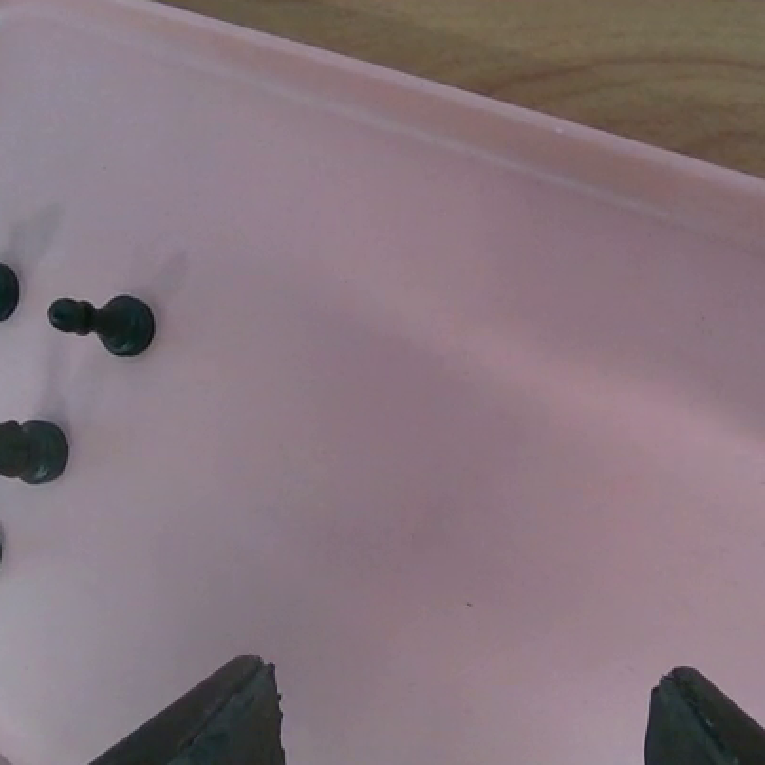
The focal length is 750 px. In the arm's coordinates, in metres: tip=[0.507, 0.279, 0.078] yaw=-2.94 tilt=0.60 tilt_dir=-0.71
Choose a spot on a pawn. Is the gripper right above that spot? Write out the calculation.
Pawn: pixel (122, 323)
Going straight down, the gripper lands at: (584, 615)
Gap right in the image ~ -0.114 m
Gap up in the image ~ 0.064 m
Image right, in the arm's axes = (cos(yaw), sin(yaw)) = (cos(-2.94), sin(-2.94)) = (-0.980, -0.200)
Image up, in the arm's axes = (-sin(yaw), cos(yaw)) = (0.200, -0.980)
Move = gap right * image right + gap up * image up = -0.114 * (-0.980, -0.200) + 0.064 * (0.200, -0.980) = (0.125, -0.040) m
New position = tip + move = (0.507, 0.279) + (0.125, -0.040) = (0.632, 0.239) m
Length of the move = sqrt(0.125**2 + (-0.040)**2) = 0.131 m
Lined up (within 0.02 m)? 0.131 >= 0.02, so no
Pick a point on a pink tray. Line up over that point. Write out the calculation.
Pink tray: pixel (519, 412)
Going straight down, the gripper lands at: (584, 615)
Gap right in the image ~ -0.013 m
Gap up in the image ~ 0.041 m
Image right, in the arm's axes = (cos(yaw), sin(yaw)) = (cos(-2.94), sin(-2.94)) = (-0.980, -0.200)
Image up, in the arm's axes = (-sin(yaw), cos(yaw)) = (0.200, -0.980)
Move = gap right * image right + gap up * image up = -0.013 * (-0.980, -0.200) + 0.041 * (0.200, -0.980) = (0.021, -0.038) m
New position = tip + move = (0.507, 0.279) + (0.021, -0.038) = (0.528, 0.241) m
Length of the move = sqrt(0.021**2 + (-0.038)**2) = 0.043 m
Lined up to begin with (within 0.02 m)? 0.043 >= 0.02, so no
